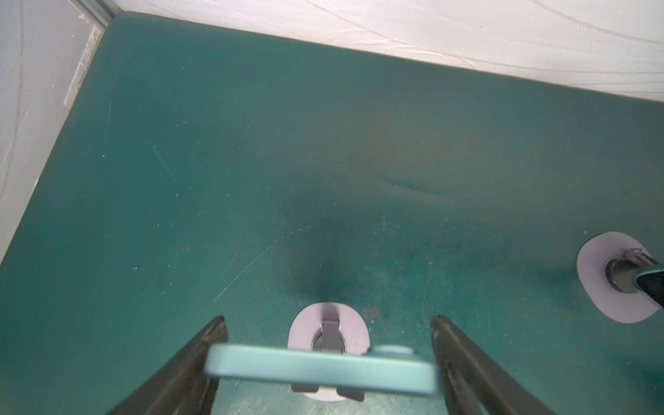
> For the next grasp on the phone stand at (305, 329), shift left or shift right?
Left, as far as I can tell.
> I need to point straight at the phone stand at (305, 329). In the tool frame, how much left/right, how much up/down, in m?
It's 0.021 meters to the left and 0.130 meters down.
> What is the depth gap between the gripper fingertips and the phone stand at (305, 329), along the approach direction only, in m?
0.097 meters in the pointing direction.
